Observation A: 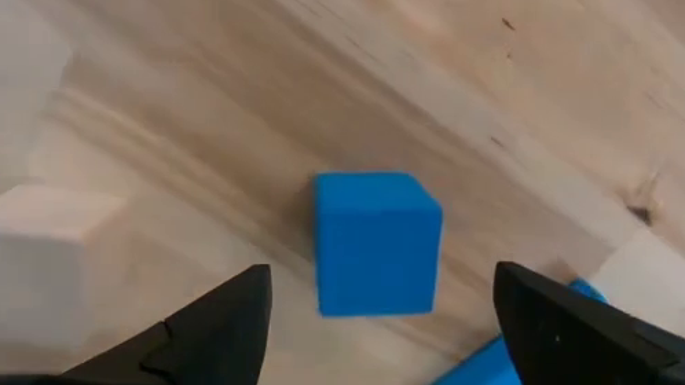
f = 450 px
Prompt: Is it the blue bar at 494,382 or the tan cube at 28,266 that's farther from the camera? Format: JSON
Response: {"answer": "blue bar"}

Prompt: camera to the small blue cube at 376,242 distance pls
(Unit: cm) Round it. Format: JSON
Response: {"answer_cm": 11}

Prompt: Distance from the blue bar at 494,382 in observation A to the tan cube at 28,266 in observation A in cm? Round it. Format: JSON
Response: {"answer_cm": 14}

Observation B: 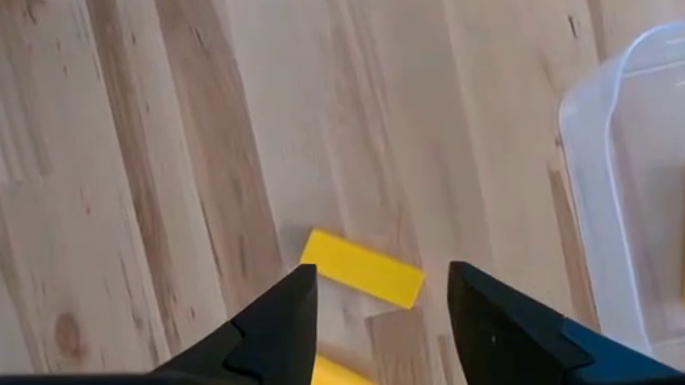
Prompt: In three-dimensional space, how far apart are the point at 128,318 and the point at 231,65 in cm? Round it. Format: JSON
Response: {"answer_cm": 18}

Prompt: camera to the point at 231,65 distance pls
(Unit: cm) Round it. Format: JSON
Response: {"answer_cm": 29}

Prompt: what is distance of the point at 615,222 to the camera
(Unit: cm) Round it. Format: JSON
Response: {"answer_cm": 28}

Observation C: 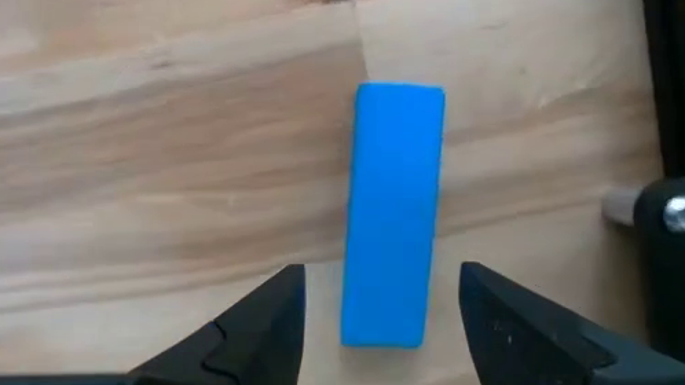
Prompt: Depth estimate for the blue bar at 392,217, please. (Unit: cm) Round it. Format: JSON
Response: {"answer_cm": 13}

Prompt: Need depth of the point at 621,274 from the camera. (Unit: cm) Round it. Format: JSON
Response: {"answer_cm": 14}

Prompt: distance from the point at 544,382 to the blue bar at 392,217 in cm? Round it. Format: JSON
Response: {"answer_cm": 7}

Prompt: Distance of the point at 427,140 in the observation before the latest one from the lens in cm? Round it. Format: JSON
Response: {"answer_cm": 29}

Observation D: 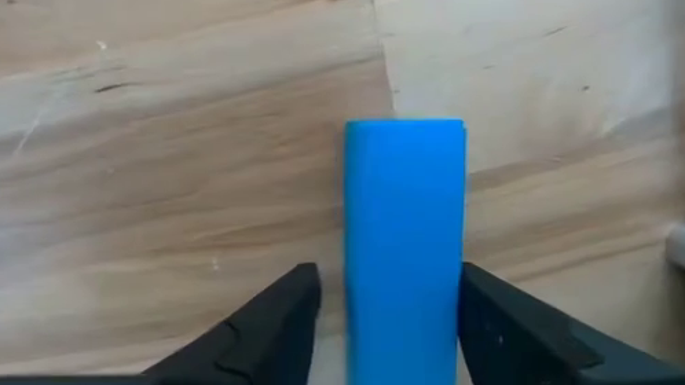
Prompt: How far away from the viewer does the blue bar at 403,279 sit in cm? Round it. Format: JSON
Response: {"answer_cm": 9}

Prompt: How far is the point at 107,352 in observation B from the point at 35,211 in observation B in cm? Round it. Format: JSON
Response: {"answer_cm": 11}

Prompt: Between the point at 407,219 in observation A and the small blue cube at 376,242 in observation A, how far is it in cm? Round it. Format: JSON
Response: {"answer_cm": 1}

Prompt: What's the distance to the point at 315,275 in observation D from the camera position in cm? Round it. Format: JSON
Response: {"answer_cm": 10}

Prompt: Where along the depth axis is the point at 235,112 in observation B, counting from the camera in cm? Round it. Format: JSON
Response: {"answer_cm": 29}

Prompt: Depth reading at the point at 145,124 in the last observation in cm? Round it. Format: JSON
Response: {"answer_cm": 9}

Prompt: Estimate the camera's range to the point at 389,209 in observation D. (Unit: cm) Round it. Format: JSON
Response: {"answer_cm": 9}

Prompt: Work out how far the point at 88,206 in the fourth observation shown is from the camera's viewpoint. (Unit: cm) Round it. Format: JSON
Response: {"answer_cm": 10}

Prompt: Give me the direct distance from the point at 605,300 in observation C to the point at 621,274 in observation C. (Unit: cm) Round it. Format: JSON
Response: {"answer_cm": 1}

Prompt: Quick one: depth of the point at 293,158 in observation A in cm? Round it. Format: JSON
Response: {"answer_cm": 13}

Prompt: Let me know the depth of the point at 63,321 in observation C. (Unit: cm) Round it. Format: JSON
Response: {"answer_cm": 14}

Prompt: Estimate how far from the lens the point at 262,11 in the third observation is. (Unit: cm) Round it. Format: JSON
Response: {"answer_cm": 14}

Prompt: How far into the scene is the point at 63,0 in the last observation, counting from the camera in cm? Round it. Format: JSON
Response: {"answer_cm": 9}

